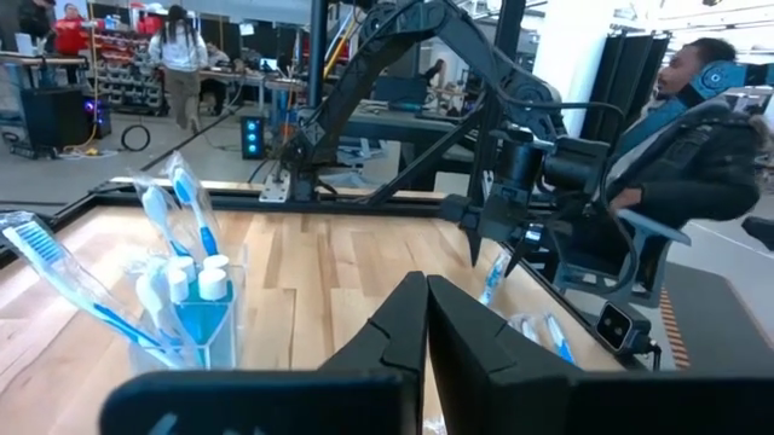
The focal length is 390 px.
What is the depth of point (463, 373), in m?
0.072
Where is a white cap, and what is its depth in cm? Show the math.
Position in the image: (213, 290)
Opposite edges: (212, 270), (212, 300)
Size in pixels = 300 - 270 = 30 px
Physical size ≈ 2.7 cm
Distance from the camera = focal length · physical size / size in pixels = 390 · 2.7 / 30 = 35.1 cm
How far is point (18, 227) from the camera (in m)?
0.237
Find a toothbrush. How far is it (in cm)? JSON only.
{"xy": [28, 236], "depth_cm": 23.8}
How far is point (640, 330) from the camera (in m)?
0.427
